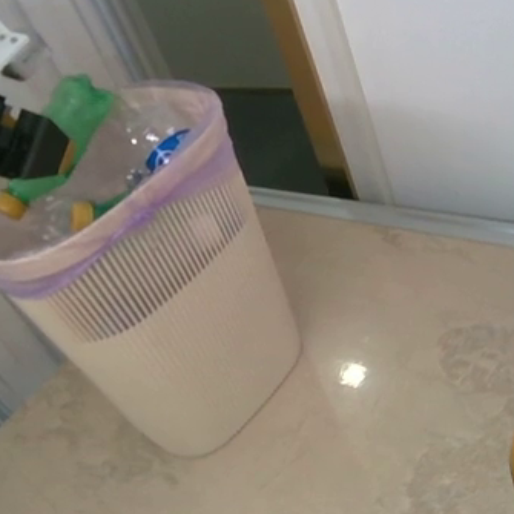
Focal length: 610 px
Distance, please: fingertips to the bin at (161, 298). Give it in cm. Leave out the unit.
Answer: 40.9
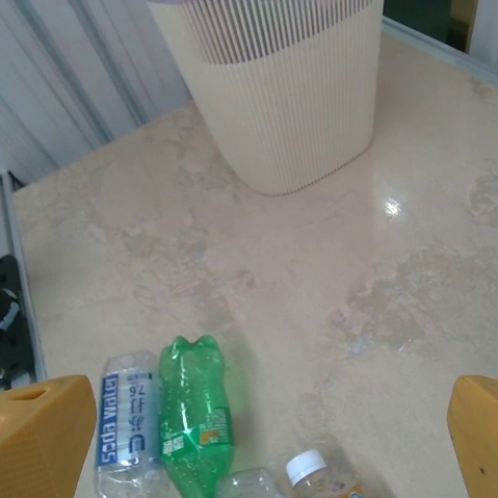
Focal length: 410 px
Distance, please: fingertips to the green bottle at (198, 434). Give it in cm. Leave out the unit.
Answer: 27.5
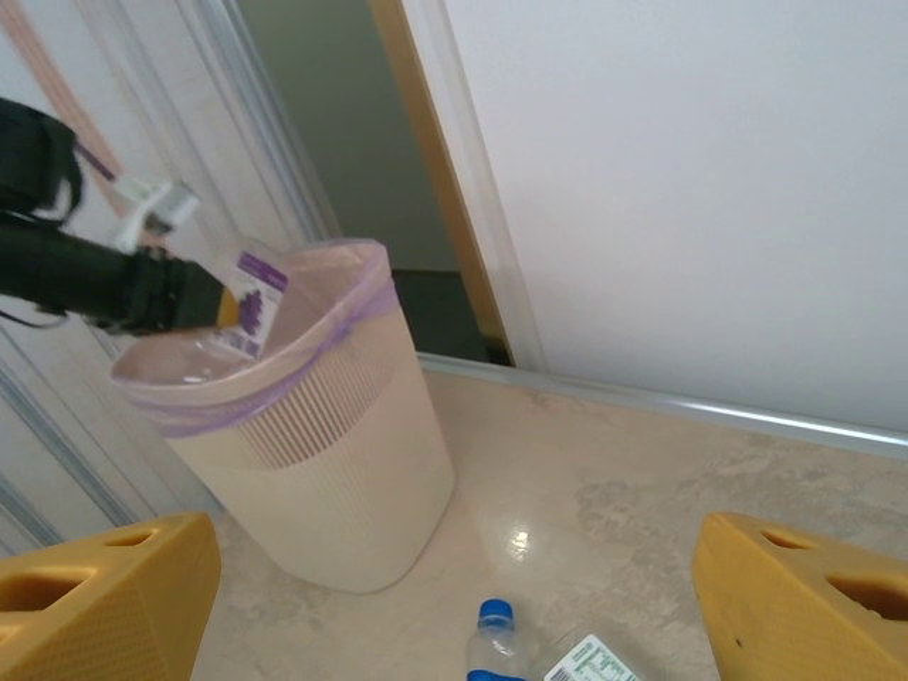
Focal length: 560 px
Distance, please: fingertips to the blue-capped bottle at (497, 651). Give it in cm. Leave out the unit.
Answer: 41.6
